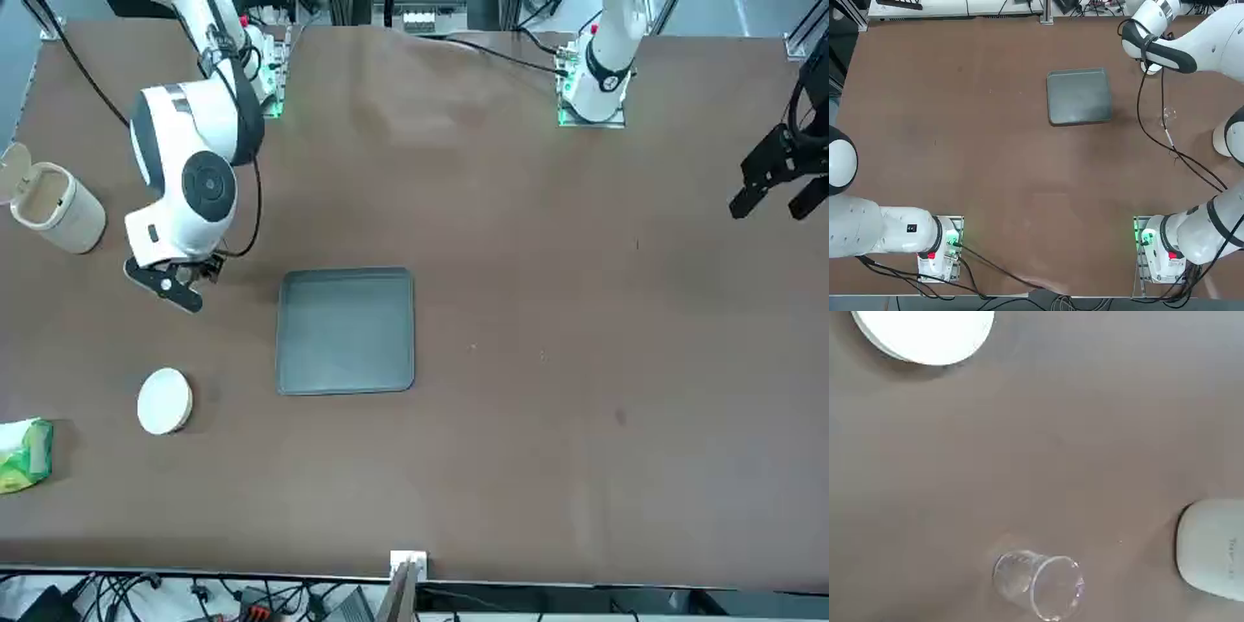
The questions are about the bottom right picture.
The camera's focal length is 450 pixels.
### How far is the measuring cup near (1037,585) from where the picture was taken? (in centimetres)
Around 46.1 centimetres

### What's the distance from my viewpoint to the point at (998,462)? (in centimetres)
Around 44.4 centimetres

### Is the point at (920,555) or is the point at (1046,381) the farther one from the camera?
The point at (1046,381)

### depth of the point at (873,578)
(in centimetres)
Around 37.4 centimetres

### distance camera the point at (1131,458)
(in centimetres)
Around 55.4 centimetres

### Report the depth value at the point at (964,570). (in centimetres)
Around 42.1 centimetres

